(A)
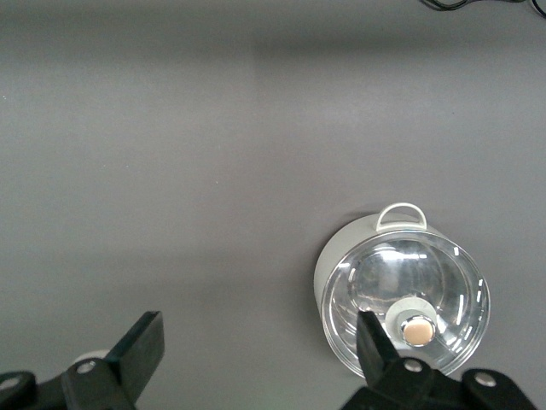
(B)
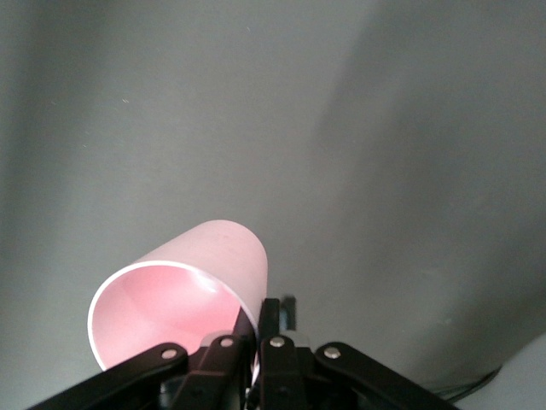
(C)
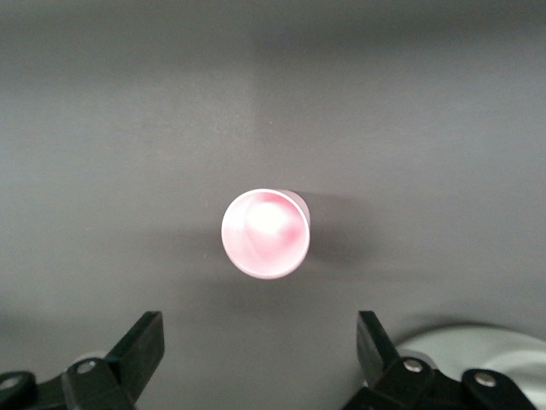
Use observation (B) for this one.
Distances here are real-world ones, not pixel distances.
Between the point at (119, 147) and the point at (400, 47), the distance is 448 mm.
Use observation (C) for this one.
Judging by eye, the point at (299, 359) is 378 mm from the camera.
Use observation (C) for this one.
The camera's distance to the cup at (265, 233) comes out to 343 mm.
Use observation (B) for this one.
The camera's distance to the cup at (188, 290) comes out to 195 mm.
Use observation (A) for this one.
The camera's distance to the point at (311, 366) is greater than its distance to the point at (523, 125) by 87 mm.
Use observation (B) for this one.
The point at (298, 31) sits 450 mm from the camera.
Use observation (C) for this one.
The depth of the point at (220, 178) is 370 mm.
